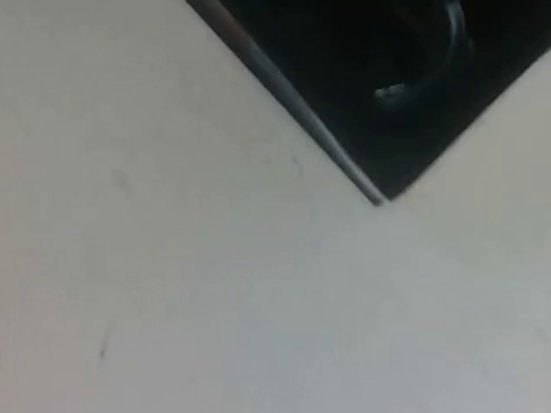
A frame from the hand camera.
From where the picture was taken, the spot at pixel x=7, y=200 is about 30.2 centimeters away.
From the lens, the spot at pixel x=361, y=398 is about 29.7 centimeters away.
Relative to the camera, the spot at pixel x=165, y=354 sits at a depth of 30.0 centimeters.
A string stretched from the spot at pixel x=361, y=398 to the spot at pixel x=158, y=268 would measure 6.8 centimeters.
